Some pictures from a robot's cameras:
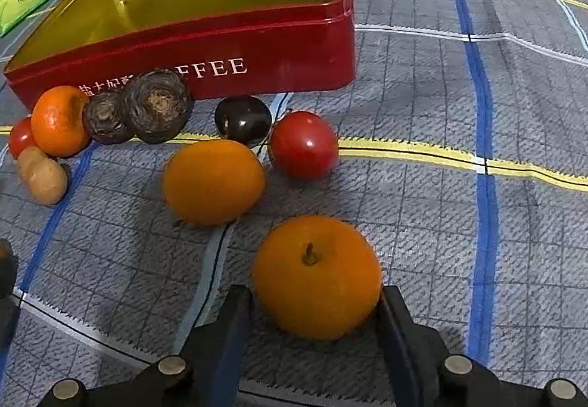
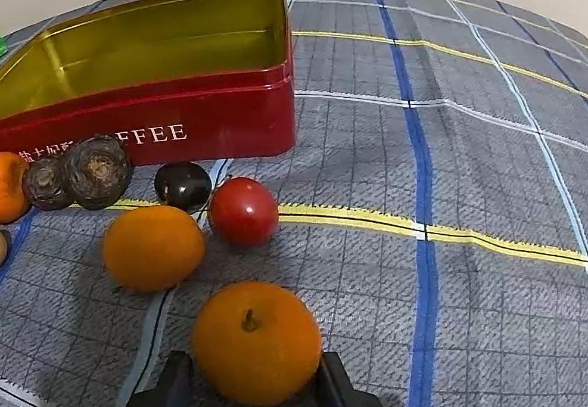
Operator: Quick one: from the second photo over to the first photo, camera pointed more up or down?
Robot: Down
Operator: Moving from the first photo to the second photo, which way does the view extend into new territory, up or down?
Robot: Up
